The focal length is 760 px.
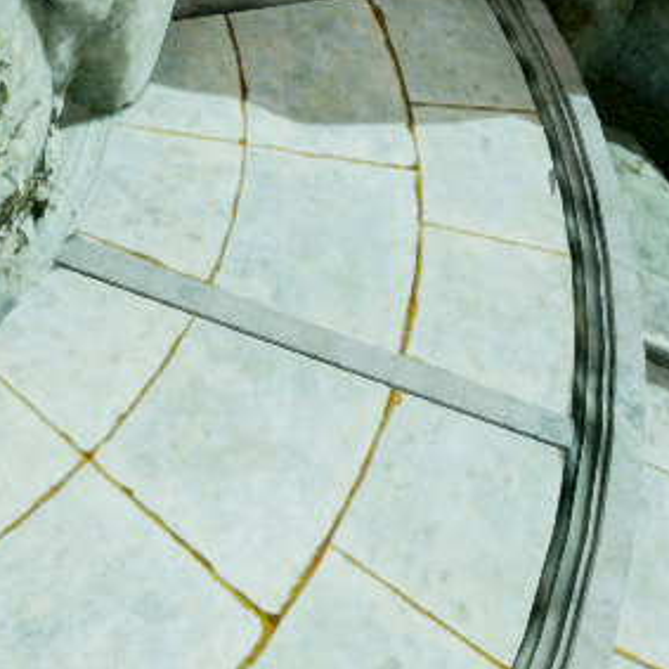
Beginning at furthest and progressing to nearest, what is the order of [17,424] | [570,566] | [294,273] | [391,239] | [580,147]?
[580,147], [391,239], [294,273], [570,566], [17,424]

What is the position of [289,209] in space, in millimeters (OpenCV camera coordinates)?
(-349, -960, 5595)

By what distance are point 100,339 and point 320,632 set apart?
2181 millimetres

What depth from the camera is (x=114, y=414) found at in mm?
4611

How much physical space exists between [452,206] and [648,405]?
81.3 inches

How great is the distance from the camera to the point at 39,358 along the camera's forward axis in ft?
15.1

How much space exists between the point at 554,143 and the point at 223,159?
9.68ft

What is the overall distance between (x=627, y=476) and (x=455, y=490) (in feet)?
3.82

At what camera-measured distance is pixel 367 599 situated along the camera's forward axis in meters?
4.63

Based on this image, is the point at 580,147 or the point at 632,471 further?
the point at 580,147

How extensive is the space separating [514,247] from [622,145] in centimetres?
259

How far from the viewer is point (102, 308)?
191 inches

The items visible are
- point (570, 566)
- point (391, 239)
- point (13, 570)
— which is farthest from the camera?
point (391, 239)

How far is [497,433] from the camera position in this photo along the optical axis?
5328 mm

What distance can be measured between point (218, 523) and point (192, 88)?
335cm

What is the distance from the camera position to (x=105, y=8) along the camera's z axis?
13.1 feet

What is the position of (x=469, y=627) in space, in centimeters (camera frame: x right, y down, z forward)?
(77, 169, 474)

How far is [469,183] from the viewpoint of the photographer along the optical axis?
6204mm

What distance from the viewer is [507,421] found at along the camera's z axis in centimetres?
534

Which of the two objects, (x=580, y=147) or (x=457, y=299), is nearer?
(x=457, y=299)

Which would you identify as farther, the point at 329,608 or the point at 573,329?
the point at 573,329

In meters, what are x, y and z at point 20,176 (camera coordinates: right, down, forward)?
(-1.87, -0.95, 4.29)

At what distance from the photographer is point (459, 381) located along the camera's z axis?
5366 mm
